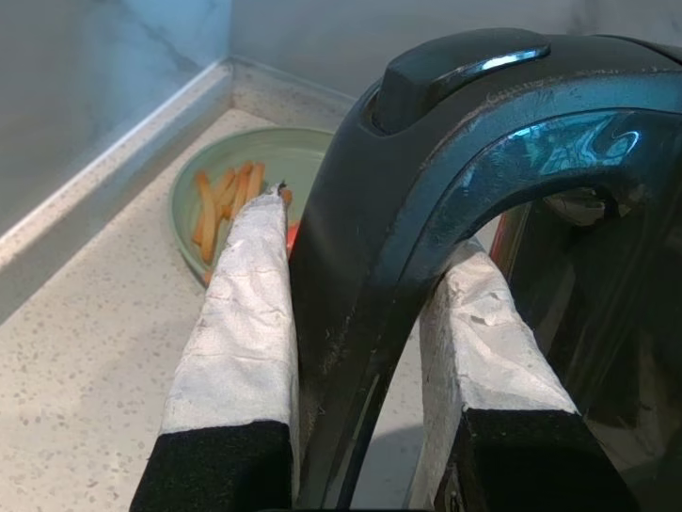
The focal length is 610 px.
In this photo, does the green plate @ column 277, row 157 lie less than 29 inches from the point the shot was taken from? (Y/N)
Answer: Y
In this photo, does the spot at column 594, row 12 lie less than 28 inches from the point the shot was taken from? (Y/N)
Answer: Y
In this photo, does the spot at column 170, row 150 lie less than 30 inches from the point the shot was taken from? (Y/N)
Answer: Y
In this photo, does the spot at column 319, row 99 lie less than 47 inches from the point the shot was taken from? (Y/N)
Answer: Y
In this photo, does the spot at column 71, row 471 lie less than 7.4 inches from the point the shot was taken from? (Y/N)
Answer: N
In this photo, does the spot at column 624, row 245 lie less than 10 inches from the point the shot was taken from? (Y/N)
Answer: Y
